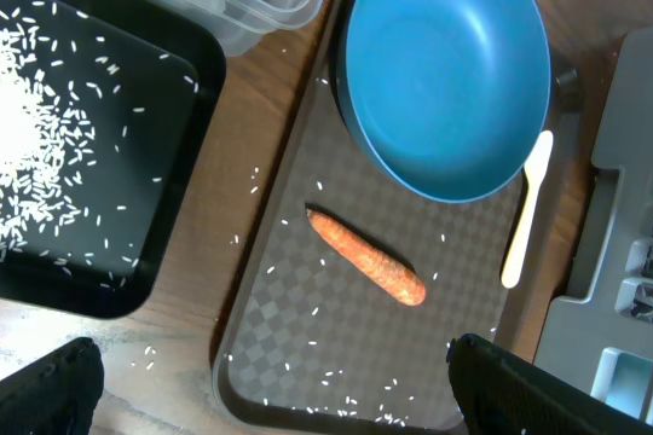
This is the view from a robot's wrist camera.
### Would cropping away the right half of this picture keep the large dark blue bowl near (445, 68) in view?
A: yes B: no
B

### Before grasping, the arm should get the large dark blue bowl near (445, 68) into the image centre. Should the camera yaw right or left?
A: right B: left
A

